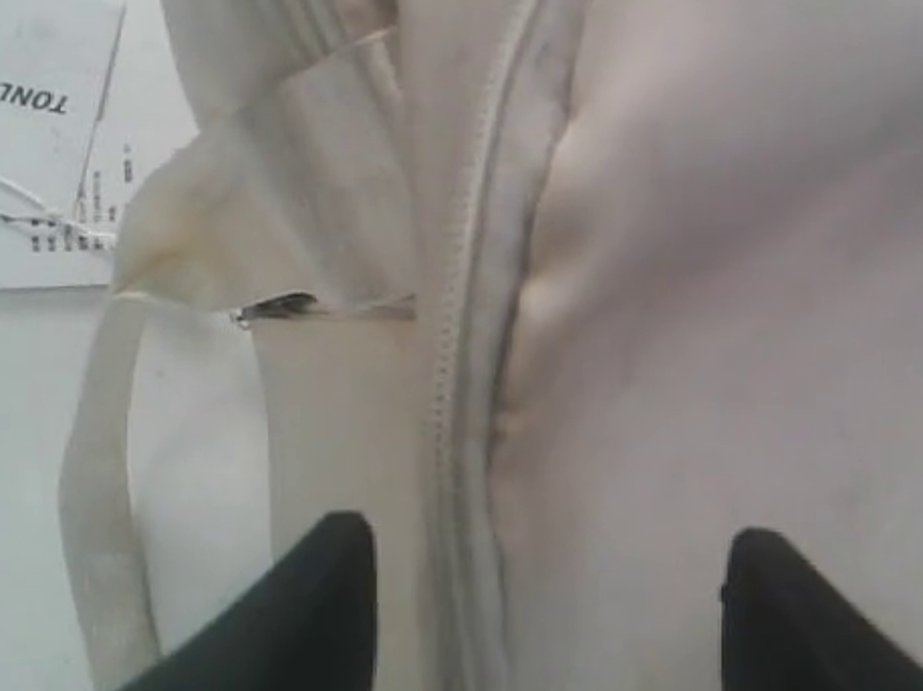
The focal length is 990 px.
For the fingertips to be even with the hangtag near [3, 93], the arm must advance 192 mm.
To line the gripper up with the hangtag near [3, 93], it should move 155 mm to the left and 36 mm up.
